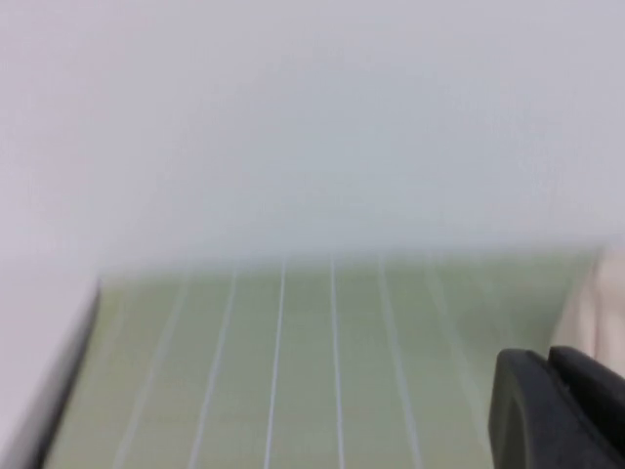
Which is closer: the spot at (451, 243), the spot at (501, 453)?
spot at (501, 453)
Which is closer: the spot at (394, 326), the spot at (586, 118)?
spot at (394, 326)
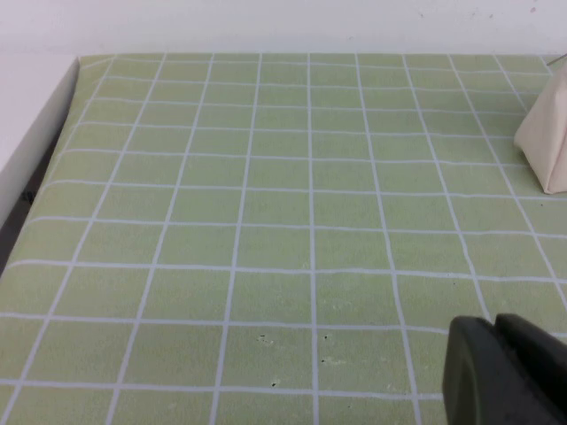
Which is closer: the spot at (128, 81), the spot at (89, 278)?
spot at (89, 278)
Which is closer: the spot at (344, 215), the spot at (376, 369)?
spot at (376, 369)
